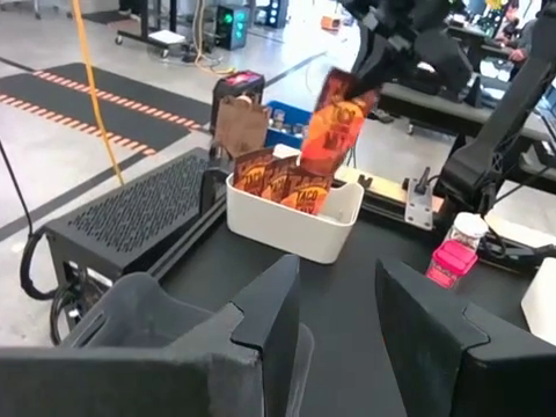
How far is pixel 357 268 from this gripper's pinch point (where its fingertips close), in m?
0.48

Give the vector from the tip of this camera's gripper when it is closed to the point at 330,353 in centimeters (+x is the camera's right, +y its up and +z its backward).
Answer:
(4.5, -15.0, -32.6)

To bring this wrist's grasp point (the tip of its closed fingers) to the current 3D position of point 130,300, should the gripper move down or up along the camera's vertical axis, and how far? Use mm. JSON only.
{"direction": "down", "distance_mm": 70}

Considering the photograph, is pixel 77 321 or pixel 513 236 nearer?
pixel 513 236

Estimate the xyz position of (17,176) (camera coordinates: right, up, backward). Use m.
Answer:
(-1.372, 0.168, -2.069)

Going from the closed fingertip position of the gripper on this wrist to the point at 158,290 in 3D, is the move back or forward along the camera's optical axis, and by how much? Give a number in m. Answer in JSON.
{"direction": "forward", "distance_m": 0.274}

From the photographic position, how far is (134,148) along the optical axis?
2.52 m

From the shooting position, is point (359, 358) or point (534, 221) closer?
point (359, 358)

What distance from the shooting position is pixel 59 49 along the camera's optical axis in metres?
3.85

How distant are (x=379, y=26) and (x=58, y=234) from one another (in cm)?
85.9

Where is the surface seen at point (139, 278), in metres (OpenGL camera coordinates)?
(-0.134, -0.068, -0.373)

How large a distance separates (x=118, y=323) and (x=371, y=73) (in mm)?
361

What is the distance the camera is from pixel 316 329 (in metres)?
0.46

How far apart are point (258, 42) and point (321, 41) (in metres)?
0.95

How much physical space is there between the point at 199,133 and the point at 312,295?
8.315 feet

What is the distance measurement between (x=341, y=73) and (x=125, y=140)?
243.6cm

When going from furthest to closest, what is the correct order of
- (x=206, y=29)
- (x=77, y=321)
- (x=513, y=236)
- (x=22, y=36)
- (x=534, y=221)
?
(x=206, y=29) > (x=22, y=36) > (x=534, y=221) > (x=77, y=321) > (x=513, y=236)

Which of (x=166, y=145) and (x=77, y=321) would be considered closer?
(x=77, y=321)

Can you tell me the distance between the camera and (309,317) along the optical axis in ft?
1.55

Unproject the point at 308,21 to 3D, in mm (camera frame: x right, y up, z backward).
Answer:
(460, 2761, -5531)

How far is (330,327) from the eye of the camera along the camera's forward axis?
0.47m

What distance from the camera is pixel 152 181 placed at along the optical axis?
115.9cm

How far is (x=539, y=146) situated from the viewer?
92.6 centimetres

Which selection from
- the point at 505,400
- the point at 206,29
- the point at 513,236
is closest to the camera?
the point at 505,400

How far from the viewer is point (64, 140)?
2.46 meters

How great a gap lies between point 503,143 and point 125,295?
57.4cm

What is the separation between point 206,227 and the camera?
1.841 ft
